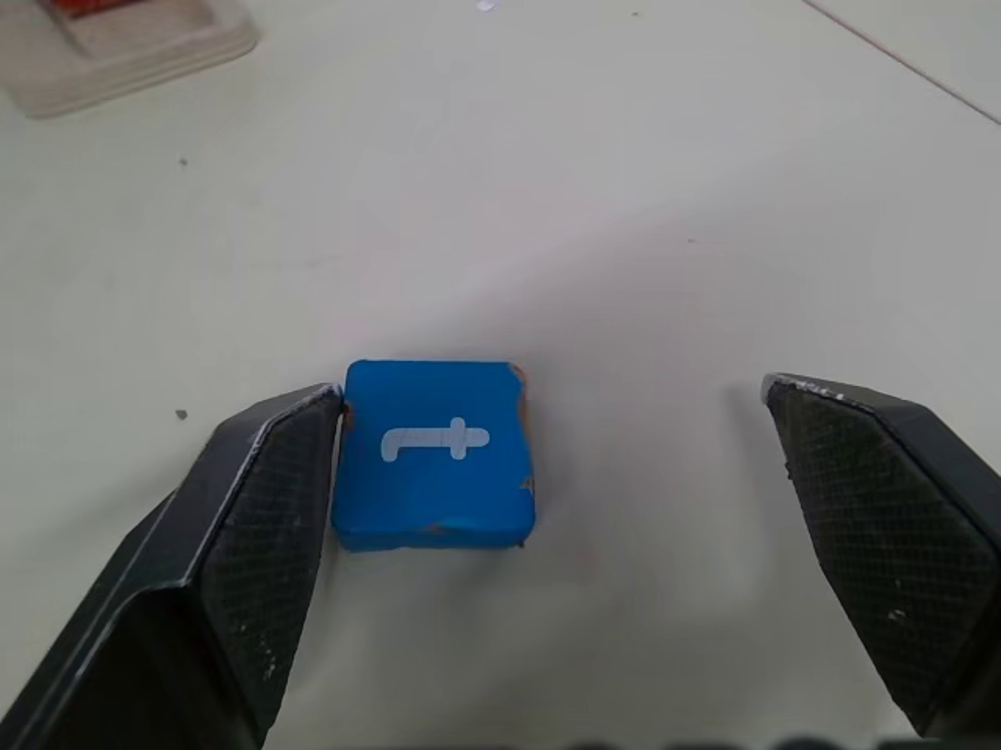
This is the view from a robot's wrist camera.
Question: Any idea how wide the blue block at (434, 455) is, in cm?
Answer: 3.0 centimetres.

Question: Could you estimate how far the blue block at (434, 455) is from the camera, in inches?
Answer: 3.8 inches.

